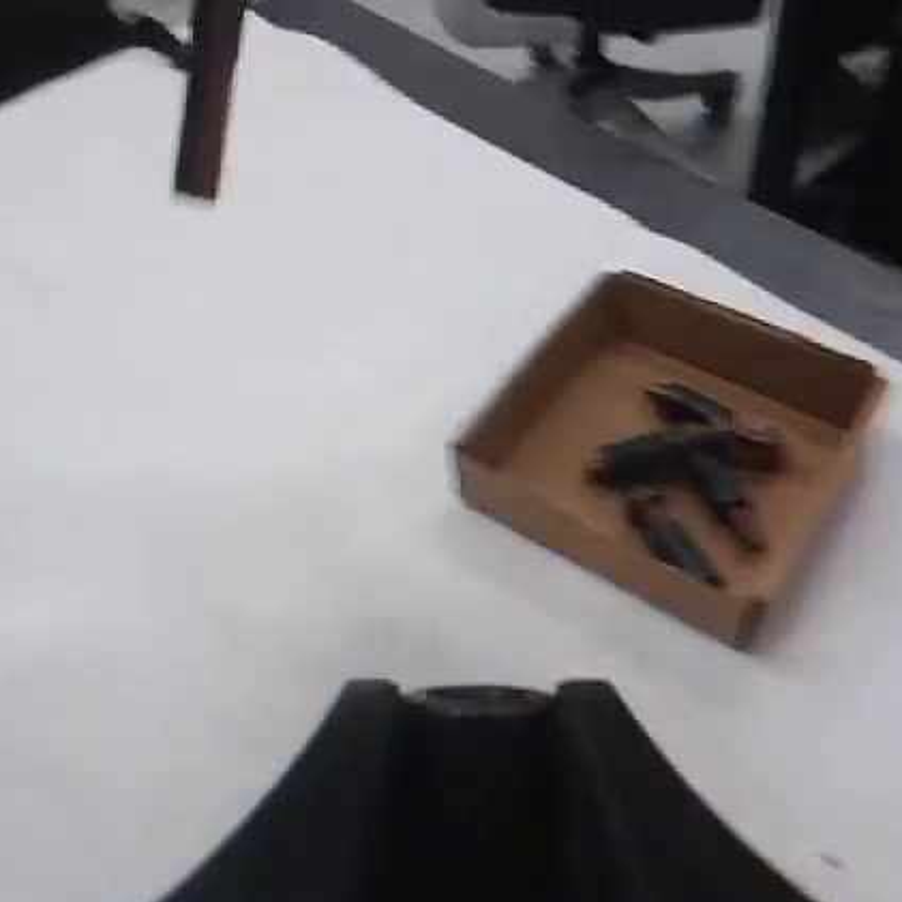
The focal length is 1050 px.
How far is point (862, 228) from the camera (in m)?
1.736
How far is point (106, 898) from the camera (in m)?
0.390
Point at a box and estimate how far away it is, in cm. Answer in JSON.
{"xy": [543, 440], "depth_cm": 53.4}
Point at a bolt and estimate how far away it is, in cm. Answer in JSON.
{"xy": [204, 97], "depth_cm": 25.4}
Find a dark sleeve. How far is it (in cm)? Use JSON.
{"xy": [474, 847], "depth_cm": 10.3}
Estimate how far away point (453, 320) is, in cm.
59.7
